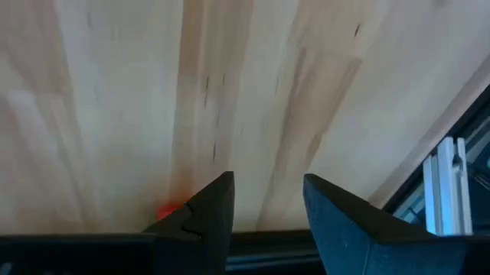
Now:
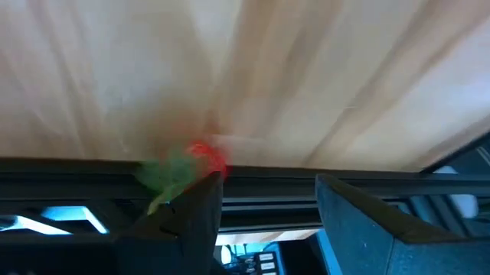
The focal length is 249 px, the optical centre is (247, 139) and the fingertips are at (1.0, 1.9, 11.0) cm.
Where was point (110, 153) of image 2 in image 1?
[104, 229]
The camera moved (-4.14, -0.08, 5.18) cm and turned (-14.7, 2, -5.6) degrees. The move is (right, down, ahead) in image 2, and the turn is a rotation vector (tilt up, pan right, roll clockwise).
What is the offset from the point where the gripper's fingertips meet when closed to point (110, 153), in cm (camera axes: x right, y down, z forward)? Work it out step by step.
Same point in image 1: (104, 229)
Lens distortion: small, but the point shifts too little to triangulate reliably
Depth by eye: about 11.6 cm
Right of the camera = (x - centre x) * depth / focal length = (110 - 247) * 11.6 / 249 = -6.4 cm
Down from the camera = (y - centre y) * depth / focal length = (153 - 139) * 11.6 / 249 = 0.7 cm
From the fingertips = (right, down, depth) - fingertips = (-6.4, 0.7, 11.6) - (1.0, 1.9, 11.0) = (-7.4, -1.2, 0.6) cm
Would the fingertips close on that exact spot? no
